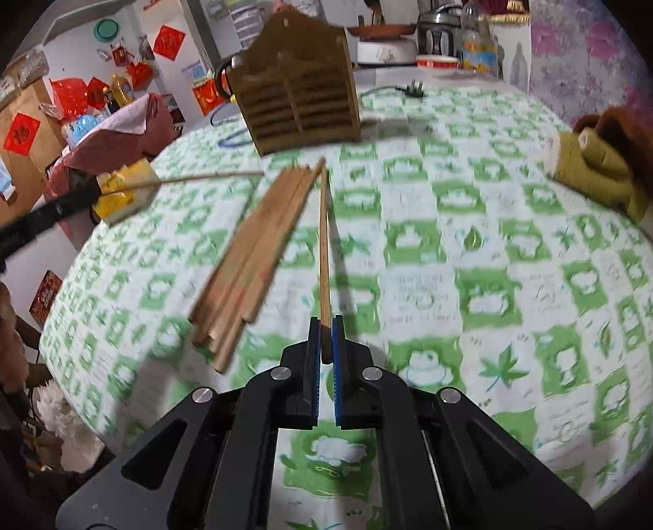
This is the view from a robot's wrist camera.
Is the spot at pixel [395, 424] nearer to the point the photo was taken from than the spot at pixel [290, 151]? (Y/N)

Y.

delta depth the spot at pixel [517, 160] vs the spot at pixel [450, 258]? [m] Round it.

Approximately 0.05 metres.

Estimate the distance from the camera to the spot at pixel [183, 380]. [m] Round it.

Approximately 0.14 metres.

